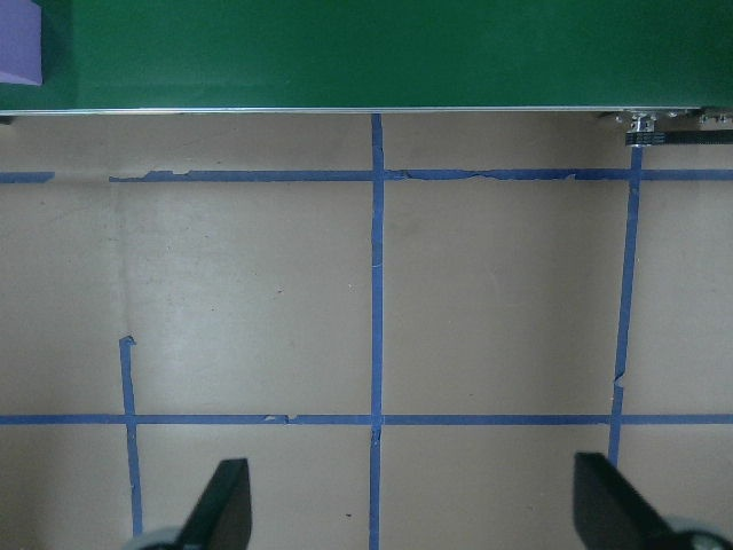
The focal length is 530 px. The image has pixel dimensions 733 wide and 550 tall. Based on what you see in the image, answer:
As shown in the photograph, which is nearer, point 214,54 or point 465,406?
point 214,54

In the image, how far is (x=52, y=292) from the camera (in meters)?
0.513

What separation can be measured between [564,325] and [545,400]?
7.8cm

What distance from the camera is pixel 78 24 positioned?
0.407 metres

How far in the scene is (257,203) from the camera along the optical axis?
0.499 m

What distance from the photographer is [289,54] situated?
0.407 metres

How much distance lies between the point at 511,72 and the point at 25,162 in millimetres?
442

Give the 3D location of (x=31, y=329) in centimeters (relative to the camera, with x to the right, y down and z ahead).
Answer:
(-33.4, 5.4, 51.9)

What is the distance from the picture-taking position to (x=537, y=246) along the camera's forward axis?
0.504 m

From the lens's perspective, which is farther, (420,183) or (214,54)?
(420,183)

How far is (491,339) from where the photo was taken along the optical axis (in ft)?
1.701

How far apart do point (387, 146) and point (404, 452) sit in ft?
0.995

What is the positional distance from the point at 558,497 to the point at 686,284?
0.249m

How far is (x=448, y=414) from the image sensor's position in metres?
0.531

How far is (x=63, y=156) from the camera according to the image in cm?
49.3

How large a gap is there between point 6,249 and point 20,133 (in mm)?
111

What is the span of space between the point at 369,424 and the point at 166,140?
336 mm

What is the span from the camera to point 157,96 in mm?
413

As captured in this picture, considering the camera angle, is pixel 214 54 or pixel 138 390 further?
pixel 138 390

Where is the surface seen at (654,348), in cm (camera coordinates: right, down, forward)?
(27.8, 7.3, 51.9)

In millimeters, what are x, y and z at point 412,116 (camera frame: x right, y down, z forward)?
(38, -145, 485)
